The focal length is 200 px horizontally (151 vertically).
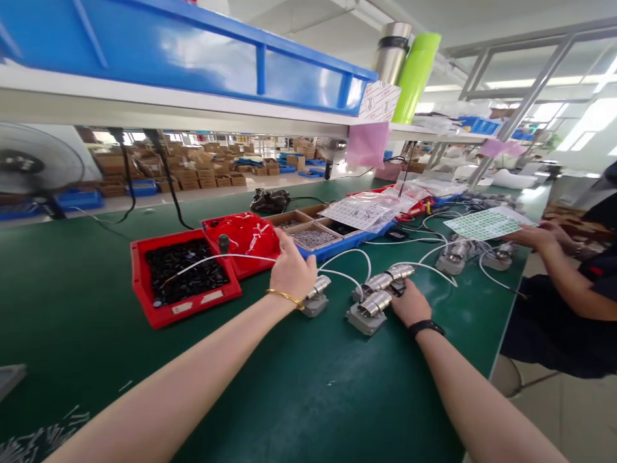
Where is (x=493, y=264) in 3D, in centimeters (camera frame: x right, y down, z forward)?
(60.1, 14.3, 64.2)

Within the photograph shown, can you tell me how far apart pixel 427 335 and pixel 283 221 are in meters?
0.583

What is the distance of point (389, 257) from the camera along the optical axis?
80.2 cm

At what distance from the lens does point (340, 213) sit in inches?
29.22

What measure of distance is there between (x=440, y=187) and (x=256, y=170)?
437.7 centimetres

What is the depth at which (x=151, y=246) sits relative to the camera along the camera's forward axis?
0.518 m

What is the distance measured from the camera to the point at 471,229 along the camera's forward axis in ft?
2.227

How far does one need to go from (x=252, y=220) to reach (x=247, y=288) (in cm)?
24.1

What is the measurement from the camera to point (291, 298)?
296 millimetres

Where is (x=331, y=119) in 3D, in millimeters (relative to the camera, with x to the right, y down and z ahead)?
(42, -270, 350)

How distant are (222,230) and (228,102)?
0.387m

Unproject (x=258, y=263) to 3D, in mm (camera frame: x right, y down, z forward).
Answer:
(-126, 107, 527)

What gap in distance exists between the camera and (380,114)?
1.384ft

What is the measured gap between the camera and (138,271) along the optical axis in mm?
412

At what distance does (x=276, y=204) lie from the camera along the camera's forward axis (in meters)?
0.933

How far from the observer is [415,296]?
16.97 inches

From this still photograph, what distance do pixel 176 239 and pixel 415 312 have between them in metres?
0.604
